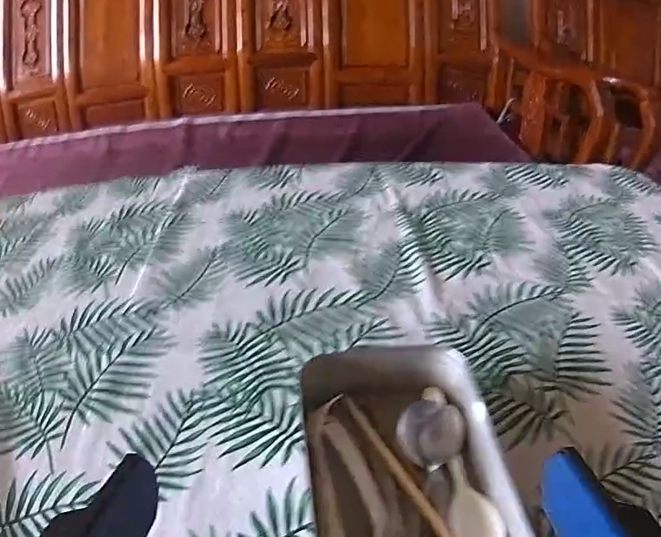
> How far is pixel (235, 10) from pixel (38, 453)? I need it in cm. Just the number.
119.0
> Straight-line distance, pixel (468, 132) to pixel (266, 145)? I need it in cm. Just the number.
47.8
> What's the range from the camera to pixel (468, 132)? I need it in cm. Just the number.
117.2
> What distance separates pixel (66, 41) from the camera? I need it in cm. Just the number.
118.1
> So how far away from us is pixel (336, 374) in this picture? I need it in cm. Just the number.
37.1
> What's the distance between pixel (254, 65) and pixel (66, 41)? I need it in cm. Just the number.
54.2
